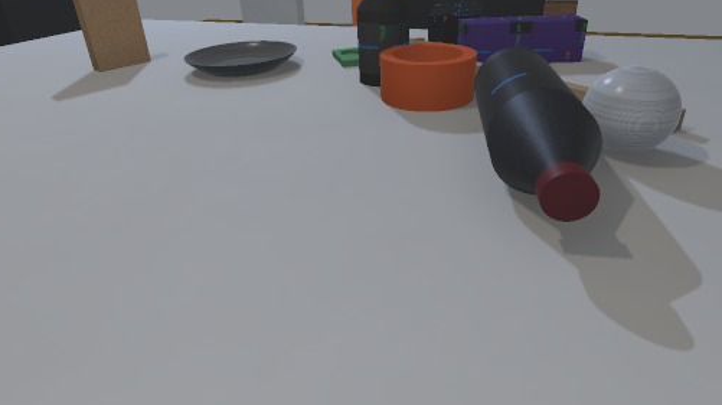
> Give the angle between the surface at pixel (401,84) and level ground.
90°
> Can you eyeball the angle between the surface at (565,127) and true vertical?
61°
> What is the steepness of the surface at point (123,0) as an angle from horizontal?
90°
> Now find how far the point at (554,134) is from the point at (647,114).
10.9 centimetres
